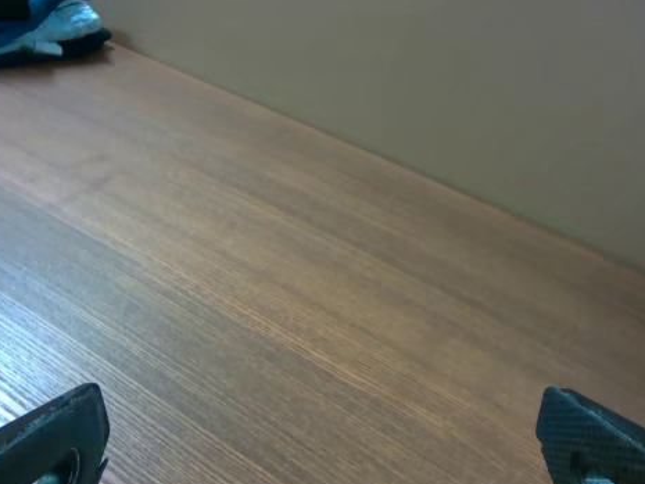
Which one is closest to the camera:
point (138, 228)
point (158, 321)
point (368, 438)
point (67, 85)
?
point (368, 438)

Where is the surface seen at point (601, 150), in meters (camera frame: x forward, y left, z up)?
(0.500, -0.317, 0.104)

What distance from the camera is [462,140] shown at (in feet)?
1.868

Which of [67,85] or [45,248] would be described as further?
[67,85]

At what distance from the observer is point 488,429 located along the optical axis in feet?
1.002

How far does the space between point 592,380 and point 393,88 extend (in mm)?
401

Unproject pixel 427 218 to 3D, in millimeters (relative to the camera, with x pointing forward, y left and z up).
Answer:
(527, -124, 28)

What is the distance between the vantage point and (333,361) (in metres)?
0.322

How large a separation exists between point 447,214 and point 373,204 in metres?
0.097

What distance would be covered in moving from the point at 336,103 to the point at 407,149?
0.118 meters

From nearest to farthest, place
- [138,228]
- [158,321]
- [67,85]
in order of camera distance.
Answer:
1. [158,321]
2. [138,228]
3. [67,85]

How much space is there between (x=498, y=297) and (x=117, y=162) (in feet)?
1.326

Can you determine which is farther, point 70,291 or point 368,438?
point 70,291

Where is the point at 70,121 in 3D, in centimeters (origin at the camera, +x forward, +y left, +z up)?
(50.9, 28.3, 13.6)

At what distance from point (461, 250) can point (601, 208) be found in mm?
196

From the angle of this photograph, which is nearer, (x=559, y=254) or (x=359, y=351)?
(x=359, y=351)

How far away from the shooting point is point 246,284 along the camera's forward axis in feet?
1.192

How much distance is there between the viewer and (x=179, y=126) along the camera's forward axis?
0.563 m

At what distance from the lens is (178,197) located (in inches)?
17.30

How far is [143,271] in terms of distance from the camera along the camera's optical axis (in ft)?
1.145

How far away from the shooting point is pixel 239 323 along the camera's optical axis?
0.329 m

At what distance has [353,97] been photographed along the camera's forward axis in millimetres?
610

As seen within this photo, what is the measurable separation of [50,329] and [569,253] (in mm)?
541
